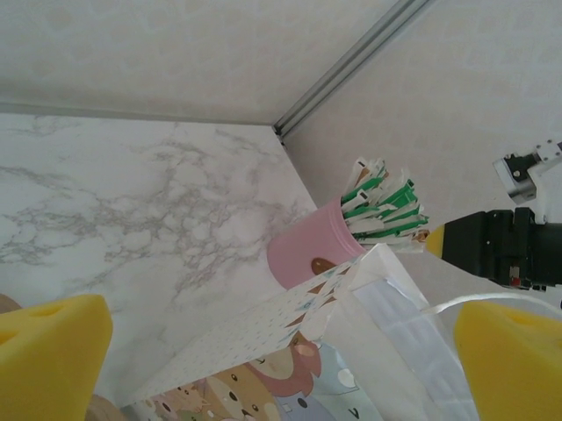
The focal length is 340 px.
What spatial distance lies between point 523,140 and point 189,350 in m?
0.58

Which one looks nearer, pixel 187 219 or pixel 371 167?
pixel 371 167

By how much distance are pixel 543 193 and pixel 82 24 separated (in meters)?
0.48

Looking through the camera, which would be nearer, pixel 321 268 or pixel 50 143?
pixel 50 143

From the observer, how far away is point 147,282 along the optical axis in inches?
15.79

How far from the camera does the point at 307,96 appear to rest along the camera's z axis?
75.4cm

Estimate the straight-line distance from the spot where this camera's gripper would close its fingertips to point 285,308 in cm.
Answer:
15.5

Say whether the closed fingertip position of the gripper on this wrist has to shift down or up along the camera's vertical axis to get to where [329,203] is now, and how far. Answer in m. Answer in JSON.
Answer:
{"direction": "up", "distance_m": 0.037}

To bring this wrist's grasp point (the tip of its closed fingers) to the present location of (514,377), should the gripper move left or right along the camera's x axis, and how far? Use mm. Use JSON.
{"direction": "right", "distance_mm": 48}

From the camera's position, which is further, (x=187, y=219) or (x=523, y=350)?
(x=187, y=219)

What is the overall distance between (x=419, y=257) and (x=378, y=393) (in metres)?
0.43

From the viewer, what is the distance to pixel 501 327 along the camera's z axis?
0.07 metres

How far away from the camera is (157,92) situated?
20.50 inches

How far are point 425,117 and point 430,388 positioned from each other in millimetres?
505

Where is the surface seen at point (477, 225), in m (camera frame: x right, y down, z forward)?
(0.182, 0.016, 0.315)

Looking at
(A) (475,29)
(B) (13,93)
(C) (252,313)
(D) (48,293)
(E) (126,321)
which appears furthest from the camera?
(A) (475,29)

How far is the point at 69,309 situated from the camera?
81 millimetres

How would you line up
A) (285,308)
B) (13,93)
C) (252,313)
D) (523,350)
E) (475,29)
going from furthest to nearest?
(475,29) → (13,93) → (252,313) → (285,308) → (523,350)

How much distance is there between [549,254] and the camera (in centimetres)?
27.9

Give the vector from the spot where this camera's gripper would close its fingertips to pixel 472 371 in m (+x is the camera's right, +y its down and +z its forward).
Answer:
(0.048, 0.012, -0.009)

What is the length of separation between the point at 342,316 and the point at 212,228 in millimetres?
275

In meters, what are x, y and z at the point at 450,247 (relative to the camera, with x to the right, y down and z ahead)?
(0.165, 0.038, 0.332)

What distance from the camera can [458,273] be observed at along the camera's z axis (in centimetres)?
63.7

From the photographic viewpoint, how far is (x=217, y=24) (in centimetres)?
45.3

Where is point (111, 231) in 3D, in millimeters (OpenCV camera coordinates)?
(-199, 26, 403)

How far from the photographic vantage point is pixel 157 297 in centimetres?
40.0

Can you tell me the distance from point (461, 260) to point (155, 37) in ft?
1.42
